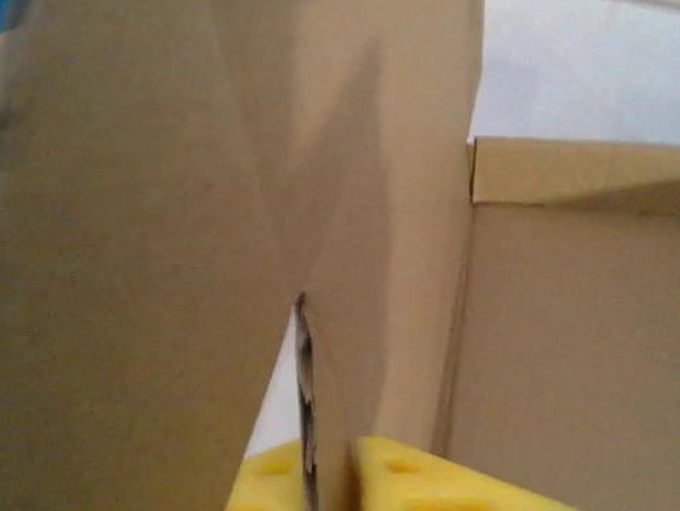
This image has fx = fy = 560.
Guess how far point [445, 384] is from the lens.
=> about 11.4in
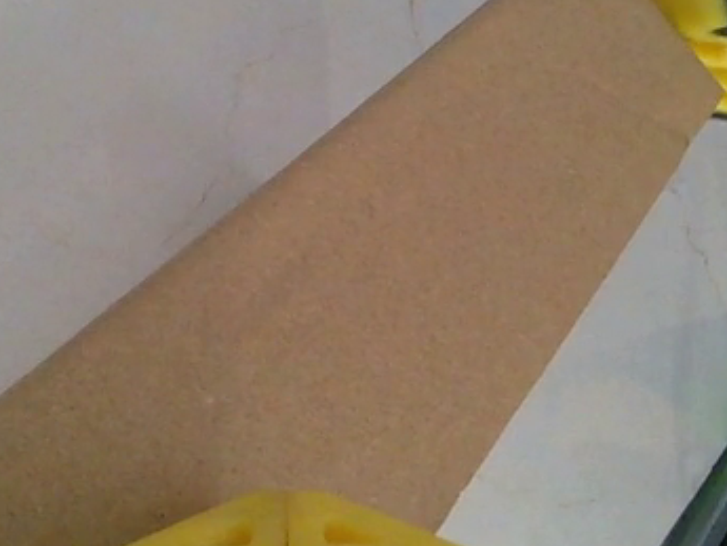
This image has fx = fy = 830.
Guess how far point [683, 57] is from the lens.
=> about 7.6in
